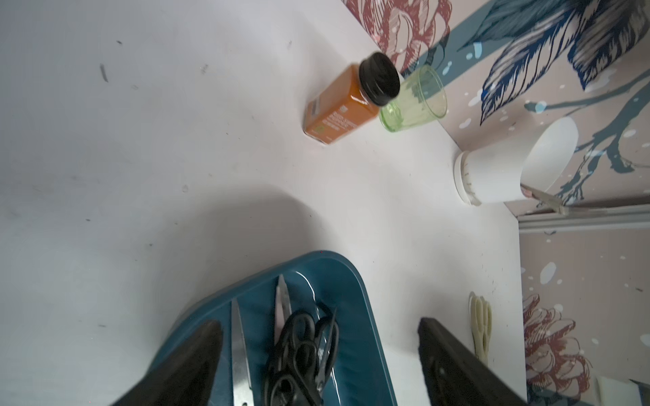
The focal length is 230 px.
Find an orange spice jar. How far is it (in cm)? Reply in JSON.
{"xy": [364, 88], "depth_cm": 20.5}
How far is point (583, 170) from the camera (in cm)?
58.6
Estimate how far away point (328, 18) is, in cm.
33.9
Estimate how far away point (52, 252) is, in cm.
14.4
